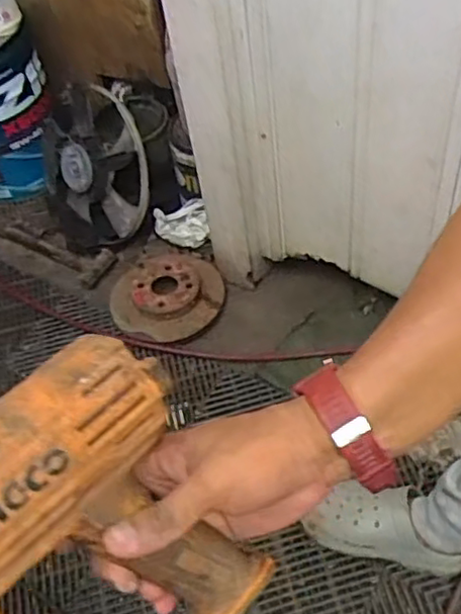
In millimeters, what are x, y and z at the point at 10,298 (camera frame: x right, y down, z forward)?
(-470, -18, 1434)

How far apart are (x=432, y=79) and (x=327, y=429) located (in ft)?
2.12

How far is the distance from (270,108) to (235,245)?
13.03 inches

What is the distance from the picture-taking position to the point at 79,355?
0.36m

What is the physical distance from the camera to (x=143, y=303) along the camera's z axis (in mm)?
1334

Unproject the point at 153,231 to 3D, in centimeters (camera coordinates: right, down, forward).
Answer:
(-17.0, -16.8, 145.8)

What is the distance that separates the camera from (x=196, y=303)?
1.33 metres

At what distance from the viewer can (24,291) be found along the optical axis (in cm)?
144.0

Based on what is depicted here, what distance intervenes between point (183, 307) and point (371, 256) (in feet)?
1.27

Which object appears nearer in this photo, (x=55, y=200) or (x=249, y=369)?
(x=249, y=369)

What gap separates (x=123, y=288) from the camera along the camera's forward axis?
1376mm

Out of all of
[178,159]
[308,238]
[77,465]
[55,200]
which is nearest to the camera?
[77,465]

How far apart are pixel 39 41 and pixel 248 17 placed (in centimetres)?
67.4

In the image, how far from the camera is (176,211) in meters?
1.43

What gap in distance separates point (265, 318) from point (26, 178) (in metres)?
0.66

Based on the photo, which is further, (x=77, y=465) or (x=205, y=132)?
(x=205, y=132)

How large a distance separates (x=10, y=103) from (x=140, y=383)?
123.6cm

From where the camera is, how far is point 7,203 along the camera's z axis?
158.7 cm

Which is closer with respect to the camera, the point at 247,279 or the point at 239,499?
the point at 239,499

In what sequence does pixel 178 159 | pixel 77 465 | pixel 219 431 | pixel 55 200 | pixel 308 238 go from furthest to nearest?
pixel 55 200 > pixel 178 159 > pixel 308 238 > pixel 219 431 > pixel 77 465

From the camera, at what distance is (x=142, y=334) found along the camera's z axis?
133.0cm

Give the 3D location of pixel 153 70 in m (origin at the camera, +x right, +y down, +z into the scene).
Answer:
(-0.174, -0.532, 1.471)

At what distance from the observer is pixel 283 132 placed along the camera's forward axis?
1.05 m
